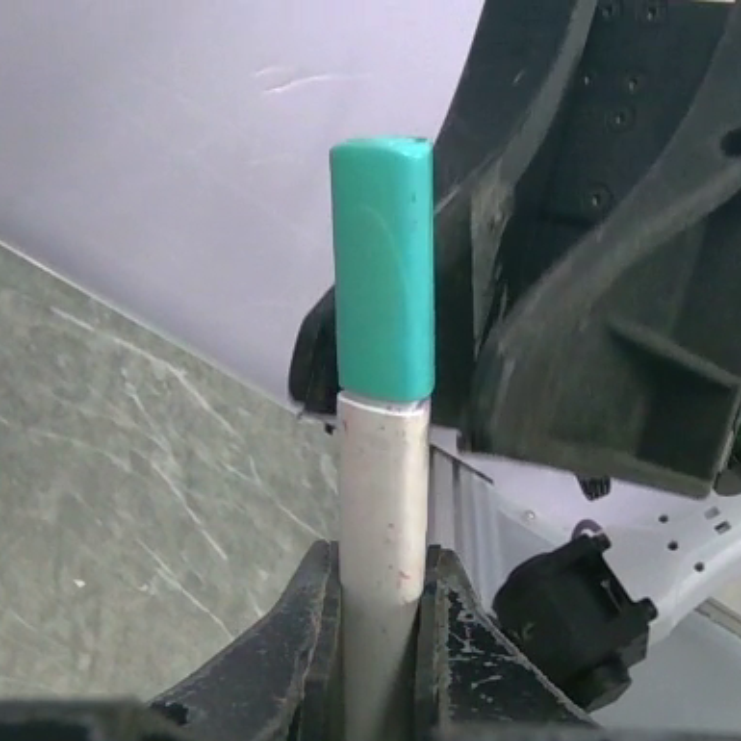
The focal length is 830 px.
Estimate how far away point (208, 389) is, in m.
0.633
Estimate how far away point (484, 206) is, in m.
0.143
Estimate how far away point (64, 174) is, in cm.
62.9
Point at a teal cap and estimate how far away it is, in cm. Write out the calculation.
Position in the image: (380, 164)
Opposite edges: (380, 139), (385, 398)
Size in the image = √((385 − 380)² + (398 − 139)²) = 259 px
Physical size ≈ 2.9 cm
Distance from the camera = focal length × physical size / size in the image = 830 × 2.9 / 259 = 9.3 cm
